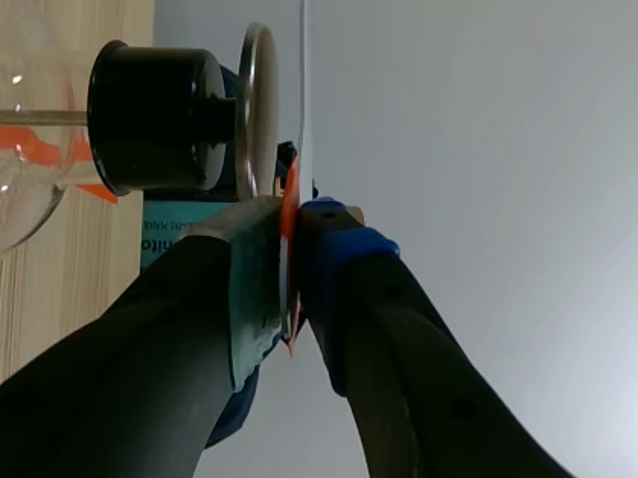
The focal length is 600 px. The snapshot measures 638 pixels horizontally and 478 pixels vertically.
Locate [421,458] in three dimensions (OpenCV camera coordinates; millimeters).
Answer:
(10, 22, 61)

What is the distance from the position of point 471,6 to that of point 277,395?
1023 millimetres

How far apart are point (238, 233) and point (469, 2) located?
931 mm

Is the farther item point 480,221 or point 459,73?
point 480,221

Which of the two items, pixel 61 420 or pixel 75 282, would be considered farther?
pixel 75 282

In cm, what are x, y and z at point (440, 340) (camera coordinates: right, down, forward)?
(1.6, 1.3, 7.7)

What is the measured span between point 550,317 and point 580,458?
1.997 feet

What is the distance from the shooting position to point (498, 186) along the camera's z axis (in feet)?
3.660

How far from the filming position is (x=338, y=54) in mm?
974

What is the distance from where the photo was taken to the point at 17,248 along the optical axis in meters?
0.327

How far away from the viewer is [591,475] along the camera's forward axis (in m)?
1.728

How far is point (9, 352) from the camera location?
1.065ft

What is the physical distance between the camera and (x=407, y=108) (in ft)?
3.374

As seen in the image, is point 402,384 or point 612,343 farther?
point 612,343

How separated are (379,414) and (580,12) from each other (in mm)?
1013

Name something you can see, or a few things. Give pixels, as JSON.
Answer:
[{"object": "paddle", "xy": [303, 73]}, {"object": "metal cap", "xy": [256, 110]}]

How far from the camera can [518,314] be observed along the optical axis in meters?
1.316

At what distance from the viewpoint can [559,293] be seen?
1.276m
